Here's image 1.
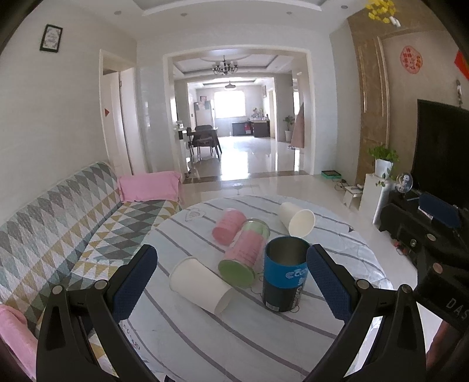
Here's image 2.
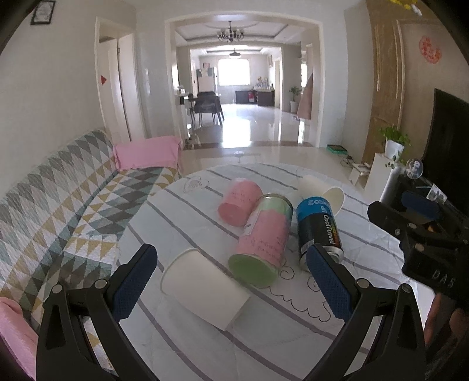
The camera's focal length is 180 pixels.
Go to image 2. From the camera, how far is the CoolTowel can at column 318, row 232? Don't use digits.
Twenty-one centimetres
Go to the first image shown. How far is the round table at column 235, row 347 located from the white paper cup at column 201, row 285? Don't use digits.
Ten centimetres
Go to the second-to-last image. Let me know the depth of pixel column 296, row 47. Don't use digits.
One hundred eighty-five centimetres
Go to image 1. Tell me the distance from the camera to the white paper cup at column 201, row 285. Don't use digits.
Twenty-three centimetres
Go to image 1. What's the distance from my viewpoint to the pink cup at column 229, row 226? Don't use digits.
Thirty-eight centimetres
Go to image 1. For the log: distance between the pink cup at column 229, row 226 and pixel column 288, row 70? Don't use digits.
Five hundred one centimetres
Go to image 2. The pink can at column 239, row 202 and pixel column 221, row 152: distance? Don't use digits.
Two hundred forty-three centimetres
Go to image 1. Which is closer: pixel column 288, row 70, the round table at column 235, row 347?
The round table at column 235, row 347
